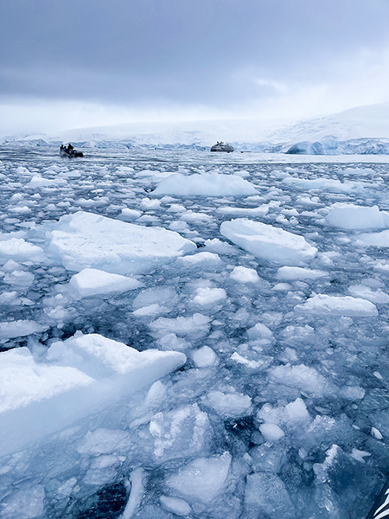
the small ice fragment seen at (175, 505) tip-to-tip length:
19.3 cm
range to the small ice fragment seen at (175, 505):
239.3 cm
